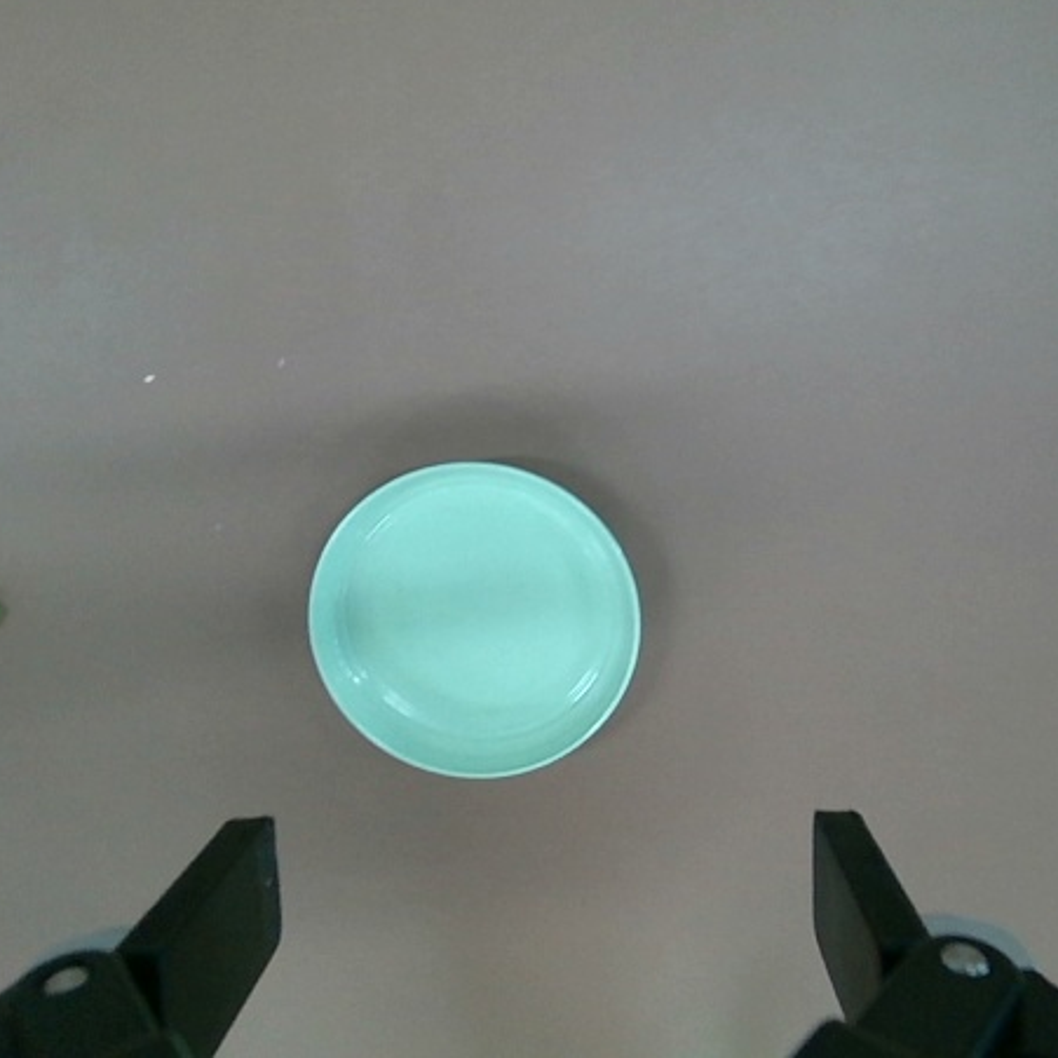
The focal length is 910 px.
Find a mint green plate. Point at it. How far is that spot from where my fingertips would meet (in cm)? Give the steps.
Where the fingertips would meet: at (546, 829), depth: about 16.4 cm
Mint green plate: at (472, 599), depth: about 56.2 cm
Forward = object depth - fingertip depth = 56.2 - 16.4 = 39.8 cm
Right of the fingertips: about -7.2 cm
Down from the fingertips: about 0.2 cm
Total distance = sqrt(forward^2 + right^2 + down^2) = sqrt(39.8^2 + (-7.2)^2 + 0.2^2) = 40.4 cm
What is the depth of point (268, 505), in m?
0.555
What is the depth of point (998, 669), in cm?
56.4
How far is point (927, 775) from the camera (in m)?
0.579
